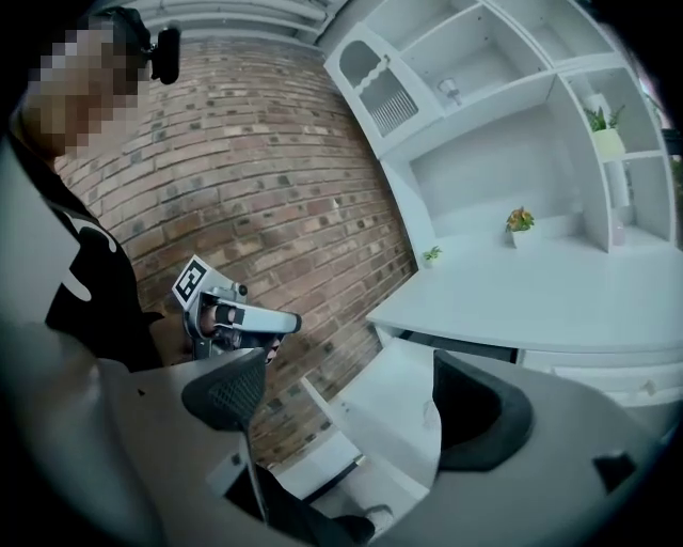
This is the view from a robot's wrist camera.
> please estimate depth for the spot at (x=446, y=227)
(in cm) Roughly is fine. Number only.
75
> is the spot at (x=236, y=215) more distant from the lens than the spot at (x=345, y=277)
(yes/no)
no
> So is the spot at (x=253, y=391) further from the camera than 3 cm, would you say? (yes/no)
yes
